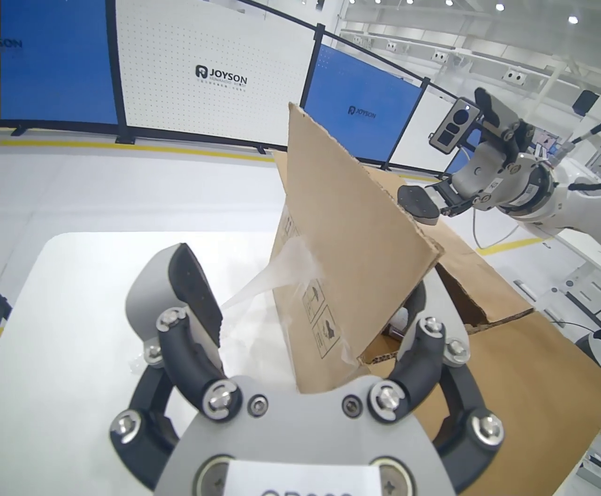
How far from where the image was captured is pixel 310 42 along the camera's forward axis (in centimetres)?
182.7

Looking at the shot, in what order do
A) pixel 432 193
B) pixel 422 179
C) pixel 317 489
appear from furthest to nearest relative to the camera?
pixel 422 179 > pixel 432 193 > pixel 317 489

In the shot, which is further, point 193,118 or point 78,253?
point 193,118

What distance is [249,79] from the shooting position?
1.866 metres

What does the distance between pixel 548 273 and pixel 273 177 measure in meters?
3.101

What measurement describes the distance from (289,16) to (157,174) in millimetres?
1595

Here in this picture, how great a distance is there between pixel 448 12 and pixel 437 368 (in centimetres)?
752.9

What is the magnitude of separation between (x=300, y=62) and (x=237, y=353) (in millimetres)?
2402

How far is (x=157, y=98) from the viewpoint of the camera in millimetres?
1705

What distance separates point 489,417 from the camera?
0.205ft

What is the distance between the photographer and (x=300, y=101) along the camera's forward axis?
2154mm

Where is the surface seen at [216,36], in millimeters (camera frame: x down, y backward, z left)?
(-1580, -1575, 678)

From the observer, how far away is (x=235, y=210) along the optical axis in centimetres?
159.2

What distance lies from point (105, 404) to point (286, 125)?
2496 mm

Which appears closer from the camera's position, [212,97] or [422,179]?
[212,97]

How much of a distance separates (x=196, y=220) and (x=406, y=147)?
297.4 centimetres

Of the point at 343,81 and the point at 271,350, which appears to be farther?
the point at 343,81

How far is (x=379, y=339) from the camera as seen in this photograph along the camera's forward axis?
376 millimetres

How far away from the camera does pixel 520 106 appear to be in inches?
189.59

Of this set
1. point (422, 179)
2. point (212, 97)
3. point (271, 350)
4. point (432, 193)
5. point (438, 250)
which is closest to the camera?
point (438, 250)

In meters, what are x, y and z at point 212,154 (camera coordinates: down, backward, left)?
(-0.881, -2.076, 0.884)

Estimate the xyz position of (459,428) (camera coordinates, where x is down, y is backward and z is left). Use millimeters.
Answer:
(55, -63, -46)

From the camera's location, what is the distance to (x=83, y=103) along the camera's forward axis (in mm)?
1502
